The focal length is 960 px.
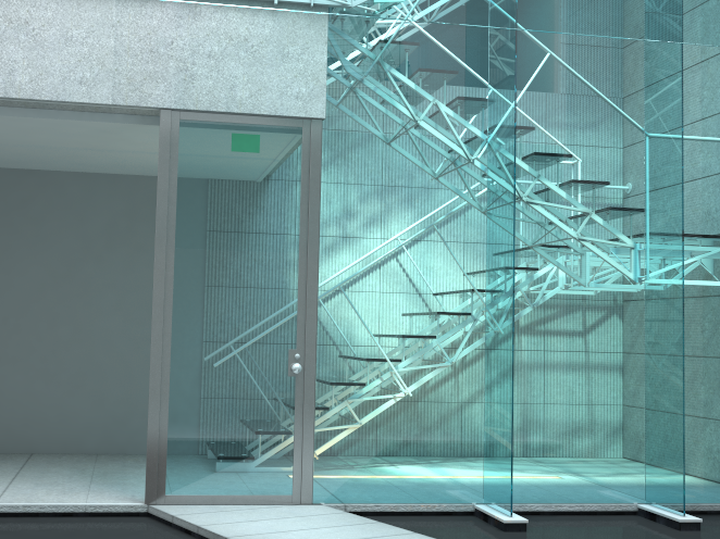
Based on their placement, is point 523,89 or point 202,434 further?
point 523,89

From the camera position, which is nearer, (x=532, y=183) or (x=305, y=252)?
(x=305, y=252)

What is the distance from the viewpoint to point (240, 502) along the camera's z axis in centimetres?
497

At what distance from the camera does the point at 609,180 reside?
18.3ft

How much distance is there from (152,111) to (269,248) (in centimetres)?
96

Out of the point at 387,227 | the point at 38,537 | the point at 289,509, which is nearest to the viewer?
the point at 38,537

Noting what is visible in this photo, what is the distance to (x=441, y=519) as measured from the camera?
5.09 m

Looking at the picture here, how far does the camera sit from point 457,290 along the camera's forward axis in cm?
532

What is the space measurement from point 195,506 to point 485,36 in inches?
118

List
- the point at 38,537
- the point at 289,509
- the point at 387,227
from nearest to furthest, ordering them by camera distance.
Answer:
the point at 38,537, the point at 289,509, the point at 387,227

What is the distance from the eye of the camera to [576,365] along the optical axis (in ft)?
17.9

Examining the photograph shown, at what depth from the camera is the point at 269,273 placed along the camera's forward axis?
508 cm

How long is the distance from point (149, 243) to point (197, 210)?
199cm

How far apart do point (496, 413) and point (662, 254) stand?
128cm

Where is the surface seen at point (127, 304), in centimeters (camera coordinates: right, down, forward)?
(-166, 25, 682)

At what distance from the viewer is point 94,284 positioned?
677 cm

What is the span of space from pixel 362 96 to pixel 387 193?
0.55 metres

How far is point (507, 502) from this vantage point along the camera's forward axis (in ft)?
16.3

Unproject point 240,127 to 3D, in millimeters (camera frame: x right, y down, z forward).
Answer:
(-634, -756, 5089)

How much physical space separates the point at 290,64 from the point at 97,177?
2.30m

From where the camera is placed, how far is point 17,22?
4817 mm

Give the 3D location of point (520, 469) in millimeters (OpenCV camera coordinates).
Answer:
(868, 1091, 5341)

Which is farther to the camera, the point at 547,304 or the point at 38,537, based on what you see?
the point at 547,304
